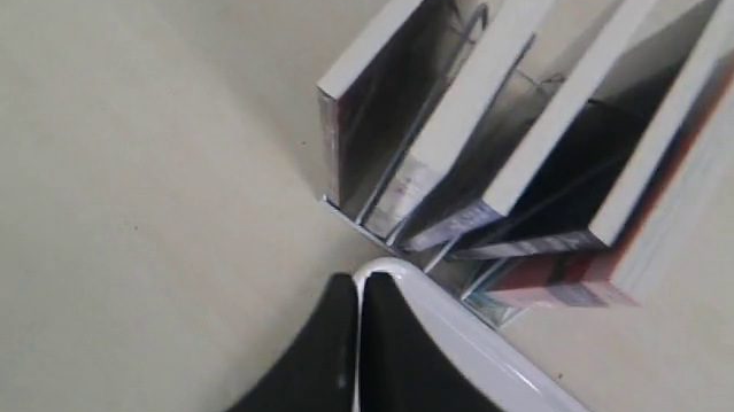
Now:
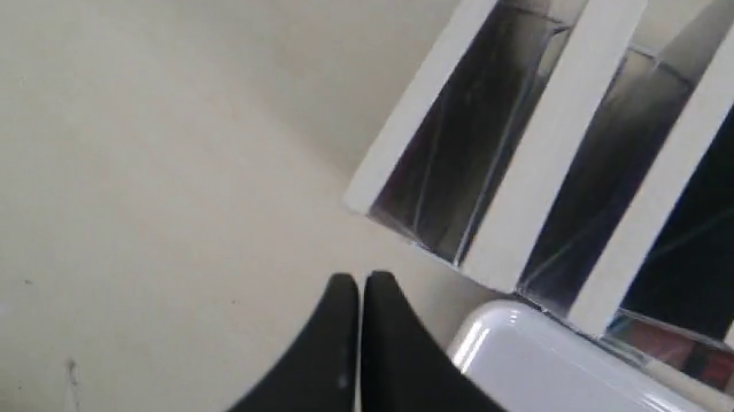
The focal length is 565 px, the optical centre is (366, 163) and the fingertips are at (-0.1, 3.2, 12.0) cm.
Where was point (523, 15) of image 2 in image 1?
[450, 13]
